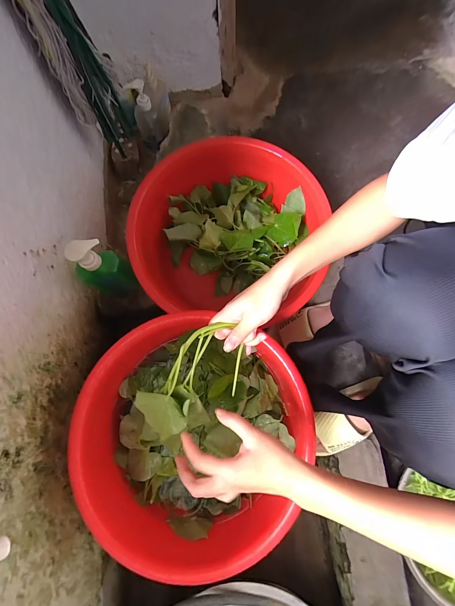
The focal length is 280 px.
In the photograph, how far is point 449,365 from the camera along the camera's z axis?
227mm

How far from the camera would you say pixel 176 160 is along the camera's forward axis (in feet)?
1.837

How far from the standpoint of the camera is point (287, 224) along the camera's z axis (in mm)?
570

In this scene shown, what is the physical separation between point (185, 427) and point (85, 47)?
2.303ft

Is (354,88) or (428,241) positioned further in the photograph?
(354,88)

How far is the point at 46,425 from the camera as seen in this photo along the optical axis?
0.454 metres

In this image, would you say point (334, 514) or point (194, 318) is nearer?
point (334, 514)

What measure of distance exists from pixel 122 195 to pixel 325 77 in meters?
0.784

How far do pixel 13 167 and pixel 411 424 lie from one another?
63.1cm

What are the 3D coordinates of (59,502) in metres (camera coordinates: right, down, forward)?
(-0.280, 0.333, 0.459)

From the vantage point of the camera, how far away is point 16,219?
1.427 ft

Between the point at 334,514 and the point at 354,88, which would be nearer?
the point at 334,514

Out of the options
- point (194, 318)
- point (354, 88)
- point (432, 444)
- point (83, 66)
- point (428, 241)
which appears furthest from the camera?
point (354, 88)

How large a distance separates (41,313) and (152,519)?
0.380 m

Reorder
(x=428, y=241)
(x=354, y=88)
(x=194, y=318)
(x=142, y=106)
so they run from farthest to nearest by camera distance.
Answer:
(x=354, y=88), (x=142, y=106), (x=194, y=318), (x=428, y=241)

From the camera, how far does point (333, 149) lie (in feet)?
2.912

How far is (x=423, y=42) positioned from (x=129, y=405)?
1525 mm

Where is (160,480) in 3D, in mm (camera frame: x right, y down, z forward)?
(-110, 291, 453)

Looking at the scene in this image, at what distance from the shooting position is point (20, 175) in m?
0.458

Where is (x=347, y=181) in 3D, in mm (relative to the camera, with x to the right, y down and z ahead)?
(368, -372, 845)

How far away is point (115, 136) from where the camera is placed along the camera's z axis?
0.693 meters

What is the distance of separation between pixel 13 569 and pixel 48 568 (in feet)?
0.284

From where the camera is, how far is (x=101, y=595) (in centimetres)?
54.7
